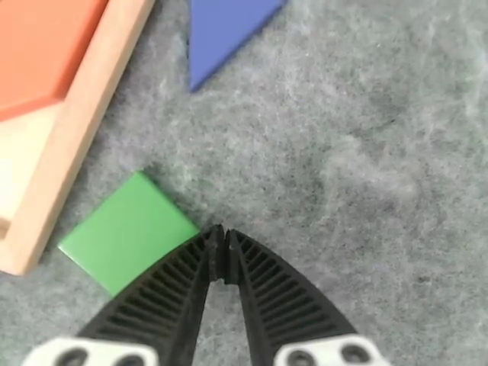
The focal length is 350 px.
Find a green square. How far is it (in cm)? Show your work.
Position in the image: (126, 241)
Edges: (88, 273), (169, 200)
Span in pixels = √((169 − 88)² + (273 − 200)²) = 109 px
True span ≈ 3.4 cm
Distance = focal length × true span ÷ span in pixels = 350 × 3.4 ÷ 109 = 10.9 cm
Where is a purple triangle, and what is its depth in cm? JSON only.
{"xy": [225, 27], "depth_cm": 11.6}
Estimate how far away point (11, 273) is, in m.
0.111
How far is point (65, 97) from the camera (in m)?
0.112
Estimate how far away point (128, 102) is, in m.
0.121
